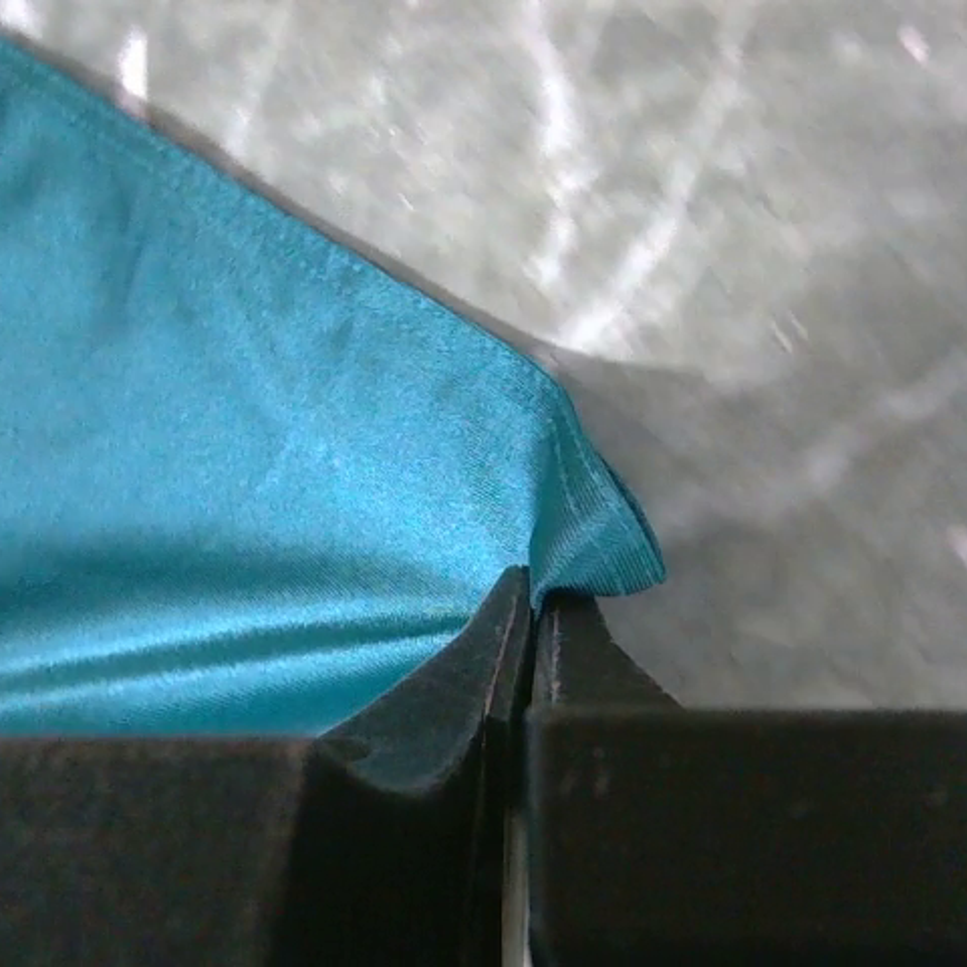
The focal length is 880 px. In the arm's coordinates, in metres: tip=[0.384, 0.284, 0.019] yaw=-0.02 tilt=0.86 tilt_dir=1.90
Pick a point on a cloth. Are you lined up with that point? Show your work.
Cloth: at (142, 474)
Where the gripper would land if it went straight down: (562, 582)
Gap right in the image ≈ -0.096 m
Gap up in the image ≈ 0.017 m
Image right, in the arm's axes = (cos(yaw), sin(yaw)) = (cos(-0.02), sin(-0.02)) = (1.000, -0.020)
Image up, in the arm's axes = (-sin(yaw), cos(yaw)) = (0.020, 1.000)
Move = gap right × image right + gap up × image up = -0.096 × (1.000, -0.020) + 0.017 × (0.020, 1.000) = (-0.096, 0.019) m
New position = tip + move = (0.384, 0.284) + (-0.096, 0.019) = (0.288, 0.303) m
Length of the move = √((-0.096)² + 0.019²) = 0.098 m
Lined up (within 0.02 m)? 0.098 ≥ 0.02, so no
